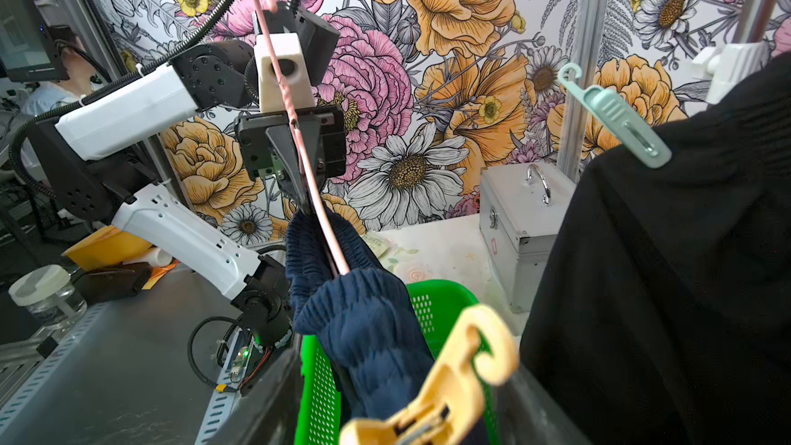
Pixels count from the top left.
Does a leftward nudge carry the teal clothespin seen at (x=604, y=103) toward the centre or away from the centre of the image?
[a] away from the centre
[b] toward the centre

b

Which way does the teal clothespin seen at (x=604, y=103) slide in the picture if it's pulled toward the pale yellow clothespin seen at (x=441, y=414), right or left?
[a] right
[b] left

b

